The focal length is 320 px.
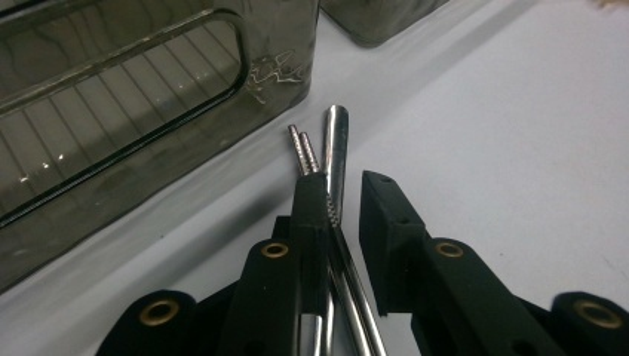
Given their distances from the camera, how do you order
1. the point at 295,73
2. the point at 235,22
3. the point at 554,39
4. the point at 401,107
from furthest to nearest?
the point at 554,39, the point at 401,107, the point at 295,73, the point at 235,22

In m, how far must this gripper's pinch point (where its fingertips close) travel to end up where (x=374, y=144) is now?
0.04

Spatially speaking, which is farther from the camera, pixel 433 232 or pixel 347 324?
pixel 433 232

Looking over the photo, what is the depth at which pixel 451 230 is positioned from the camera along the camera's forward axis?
4.94 inches

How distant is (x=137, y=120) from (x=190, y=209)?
1.79 inches

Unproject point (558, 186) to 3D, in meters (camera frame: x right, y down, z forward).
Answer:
(0.104, 0.003, 0.136)

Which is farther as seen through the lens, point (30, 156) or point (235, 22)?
point (30, 156)

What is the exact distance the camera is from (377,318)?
97 millimetres

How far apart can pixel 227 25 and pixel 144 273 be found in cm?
8.7

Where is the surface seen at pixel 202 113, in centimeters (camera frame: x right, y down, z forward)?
(-3.6, -2.1, 10.2)

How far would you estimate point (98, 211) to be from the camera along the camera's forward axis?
10.5 centimetres

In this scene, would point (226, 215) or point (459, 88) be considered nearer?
point (226, 215)

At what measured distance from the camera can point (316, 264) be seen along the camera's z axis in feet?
0.24

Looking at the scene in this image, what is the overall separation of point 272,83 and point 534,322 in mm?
101

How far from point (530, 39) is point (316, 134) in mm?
128

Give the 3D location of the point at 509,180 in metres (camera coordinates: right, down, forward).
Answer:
(0.082, 0.001, 0.135)

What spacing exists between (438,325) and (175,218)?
0.317 ft

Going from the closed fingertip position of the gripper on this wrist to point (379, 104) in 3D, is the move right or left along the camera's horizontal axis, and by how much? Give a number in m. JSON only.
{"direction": "right", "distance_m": 0.020}

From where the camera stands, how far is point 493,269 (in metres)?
0.12

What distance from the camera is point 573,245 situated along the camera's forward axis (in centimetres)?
12.6

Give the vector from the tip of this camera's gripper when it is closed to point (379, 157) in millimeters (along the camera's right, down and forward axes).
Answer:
(17, -16, 22)

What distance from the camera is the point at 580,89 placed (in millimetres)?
156

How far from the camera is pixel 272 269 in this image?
0.205ft

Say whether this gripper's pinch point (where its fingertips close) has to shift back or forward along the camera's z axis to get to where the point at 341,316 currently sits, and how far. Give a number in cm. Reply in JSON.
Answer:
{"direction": "back", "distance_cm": 1.9}

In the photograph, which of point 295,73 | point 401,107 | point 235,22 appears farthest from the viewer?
point 401,107

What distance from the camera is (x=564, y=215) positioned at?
0.429 ft
